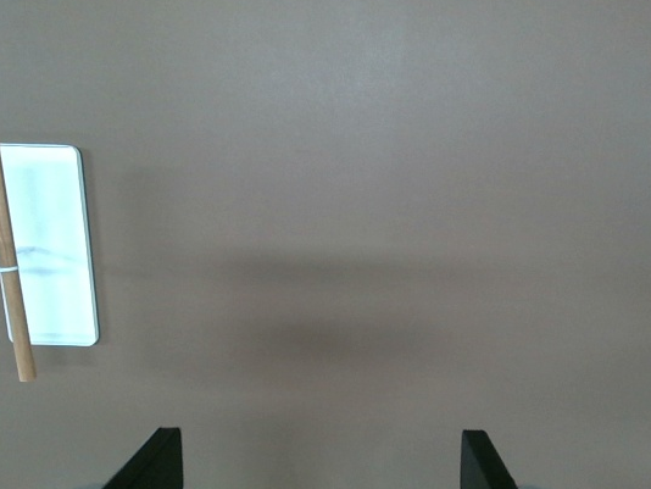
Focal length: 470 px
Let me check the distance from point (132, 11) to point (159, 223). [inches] 8.8 in
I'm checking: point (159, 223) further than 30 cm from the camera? yes
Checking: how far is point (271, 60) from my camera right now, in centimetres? 51.1 cm
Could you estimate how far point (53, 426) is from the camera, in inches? 24.6 in
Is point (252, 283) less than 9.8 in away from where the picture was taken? no
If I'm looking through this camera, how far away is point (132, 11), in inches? 20.1 in
